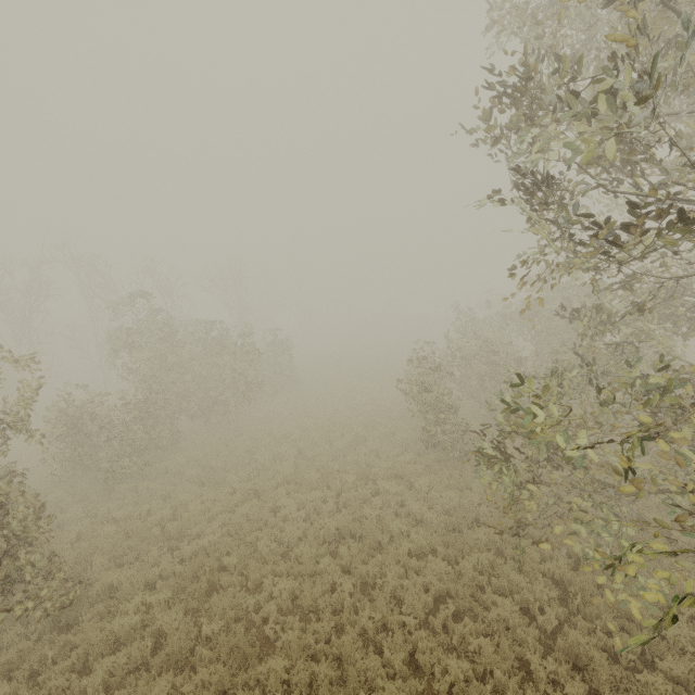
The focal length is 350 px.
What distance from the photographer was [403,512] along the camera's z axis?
11383 mm

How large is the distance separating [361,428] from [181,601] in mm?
10112

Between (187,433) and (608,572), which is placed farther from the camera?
(187,433)

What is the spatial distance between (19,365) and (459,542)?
12277 mm

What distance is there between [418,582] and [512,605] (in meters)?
2.08

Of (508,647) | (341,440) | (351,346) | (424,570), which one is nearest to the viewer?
(508,647)

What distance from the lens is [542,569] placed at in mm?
8344

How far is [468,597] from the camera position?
803 cm

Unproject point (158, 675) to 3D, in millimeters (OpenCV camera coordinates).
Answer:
(-3947, 6842, 7238)

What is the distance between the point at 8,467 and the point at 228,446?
26.4ft

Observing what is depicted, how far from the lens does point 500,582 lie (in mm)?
8469

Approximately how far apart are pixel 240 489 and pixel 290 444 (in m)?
4.13

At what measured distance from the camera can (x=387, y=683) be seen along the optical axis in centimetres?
626

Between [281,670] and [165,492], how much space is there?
9224 mm

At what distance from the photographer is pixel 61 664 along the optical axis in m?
7.25

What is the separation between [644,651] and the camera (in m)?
6.93

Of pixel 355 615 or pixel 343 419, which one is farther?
pixel 343 419

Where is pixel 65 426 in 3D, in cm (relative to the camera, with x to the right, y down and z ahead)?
(-1093, 306, 1348)

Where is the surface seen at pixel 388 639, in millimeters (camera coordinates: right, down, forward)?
(840, 6014, 7168)

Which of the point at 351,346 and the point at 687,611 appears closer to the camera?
the point at 687,611

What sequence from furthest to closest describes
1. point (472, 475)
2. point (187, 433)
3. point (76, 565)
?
point (187, 433), point (472, 475), point (76, 565)

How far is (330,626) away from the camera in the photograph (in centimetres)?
760
